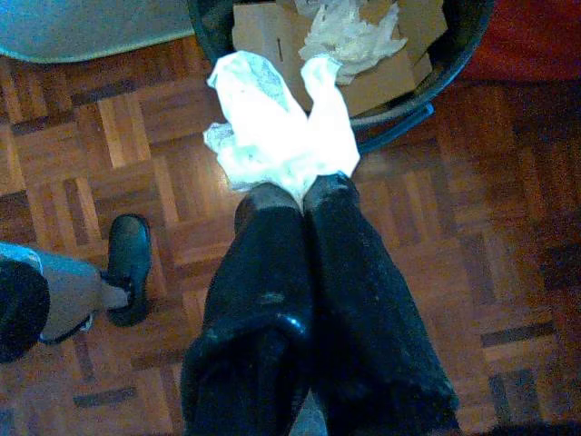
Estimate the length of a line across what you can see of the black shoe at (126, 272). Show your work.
True size ≈ 20.3 cm
Edges: (123, 326), (131, 214)
Apparent size = √((131 - 123)² + (326 - 214)²) = 112 px
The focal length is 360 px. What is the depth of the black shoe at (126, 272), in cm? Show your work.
Depth = focal length · true size / apparent size = 360 · 20.3 / 112 = 65.2 cm
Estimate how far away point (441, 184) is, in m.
0.633
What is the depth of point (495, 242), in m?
0.634
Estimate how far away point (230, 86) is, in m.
0.093
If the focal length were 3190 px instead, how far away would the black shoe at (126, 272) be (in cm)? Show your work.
Depth = focal length · true size / apparent size = 3190 · 20.3 / 112 = 578.2 cm
